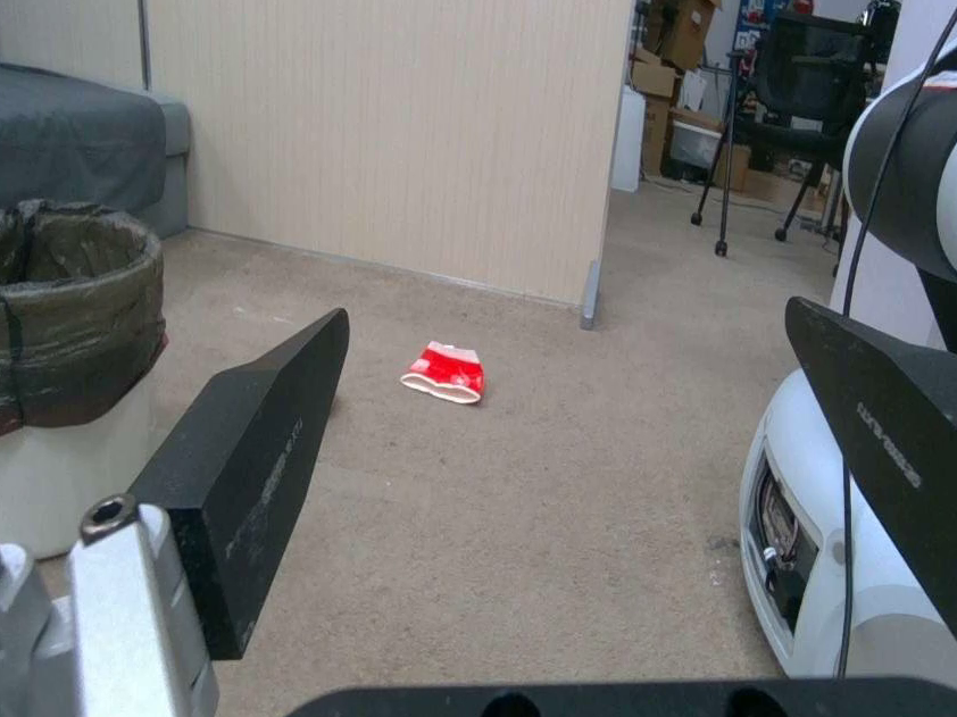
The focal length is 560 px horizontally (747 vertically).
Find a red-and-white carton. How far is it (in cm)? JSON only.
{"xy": [443, 373], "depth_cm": 110.9}
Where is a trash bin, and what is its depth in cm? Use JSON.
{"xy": [55, 349], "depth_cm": 57.5}
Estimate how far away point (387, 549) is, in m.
0.74
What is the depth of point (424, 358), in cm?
113.6
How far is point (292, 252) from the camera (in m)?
1.62
